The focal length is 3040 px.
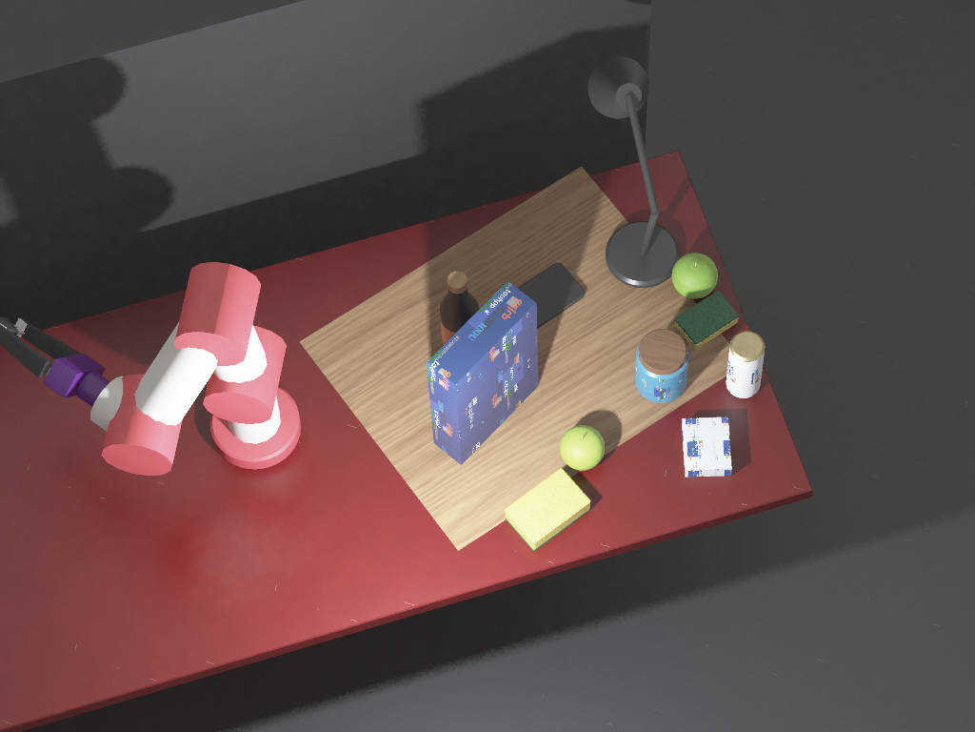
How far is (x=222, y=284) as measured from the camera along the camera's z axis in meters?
4.344

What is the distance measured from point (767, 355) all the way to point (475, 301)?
957 millimetres

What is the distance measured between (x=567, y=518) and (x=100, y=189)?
932mm

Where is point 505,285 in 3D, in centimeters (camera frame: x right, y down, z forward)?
(2.6, -11.9, 450.5)

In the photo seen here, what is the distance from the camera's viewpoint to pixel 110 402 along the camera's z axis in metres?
4.429

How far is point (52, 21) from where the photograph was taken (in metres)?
5.796

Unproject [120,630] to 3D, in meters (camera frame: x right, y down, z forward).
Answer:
(-0.552, 0.397, 4.571)

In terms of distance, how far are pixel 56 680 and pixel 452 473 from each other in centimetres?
67.7

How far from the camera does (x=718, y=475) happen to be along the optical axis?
465.9 centimetres

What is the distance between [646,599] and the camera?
17.169ft

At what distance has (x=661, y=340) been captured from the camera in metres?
4.648

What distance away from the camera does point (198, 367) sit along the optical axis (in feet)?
14.353

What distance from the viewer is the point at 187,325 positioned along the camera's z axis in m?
4.326

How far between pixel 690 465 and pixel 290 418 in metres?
0.619

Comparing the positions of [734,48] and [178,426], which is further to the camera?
[734,48]

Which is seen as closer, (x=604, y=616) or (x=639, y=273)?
(x=639, y=273)
